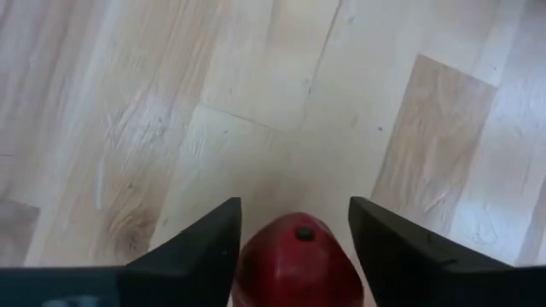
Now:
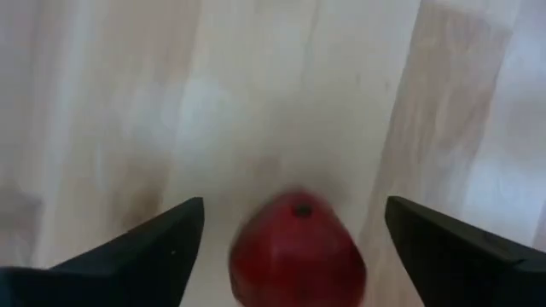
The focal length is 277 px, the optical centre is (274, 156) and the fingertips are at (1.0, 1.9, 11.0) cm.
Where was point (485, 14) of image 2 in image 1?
[474, 73]
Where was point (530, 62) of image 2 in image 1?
[511, 116]
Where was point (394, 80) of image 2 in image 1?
[387, 125]
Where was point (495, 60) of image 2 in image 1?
[481, 113]
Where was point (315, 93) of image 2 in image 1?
[314, 131]
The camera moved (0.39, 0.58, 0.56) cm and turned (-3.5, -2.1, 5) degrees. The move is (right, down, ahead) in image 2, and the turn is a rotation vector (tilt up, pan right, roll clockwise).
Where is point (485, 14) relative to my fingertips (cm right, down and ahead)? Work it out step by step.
In image 1: (474, 73)
Lens distortion: small
Without the rotation = (474, 73) rotated by (3.5, 2.1, -5) degrees = (485, 33)
Shift in y = 33 - 14 = 19 px
Pixels from centre = 33 - 156 = -123 px
Depth = (focal length * move down - pixels from centre * move ahead) / shift = (277 * 0.58 - (-123) * 0.56) / 19 = (160.66 - (-68.88)) / 19 = 229.54 / 19 = 12.1 cm
Right of the camera ~ 9.4 cm
Down from the camera ~ -6.3 cm
Offset = (right, down, depth) - fingertips = (9.4, -6.3, 12.1) - (1.0, 1.9, 11.0) = (8.4, -8.2, 1.1) cm
Between the fingers? no
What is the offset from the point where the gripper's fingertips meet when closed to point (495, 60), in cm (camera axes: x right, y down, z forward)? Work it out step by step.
In image 1: (481, 113)
Lens distortion: small
Without the rotation = (481, 113) rotated by (3.5, 2.1, -5) degrees = (495, 75)
Shift in y = 75 - 60 = 15 px
Pixels from centre = 75 - 156 = -81 px
Depth = (focal length * move down - pixels from centre * move ahead) / shift = (277 * 0.58 - (-81) * 0.56) / 15 = (160.66 - (-45.36)) / 15 = 206.02 / 15 = 13.7 cm
Right of the camera ~ 11.1 cm
Down from the camera ~ -4.8 cm
Offset = (right, down, depth) - fingertips = (11.1, -4.8, 13.7) - (1.0, 1.9, 11.0) = (10.1, -6.7, 2.7) cm
Between the fingers? no
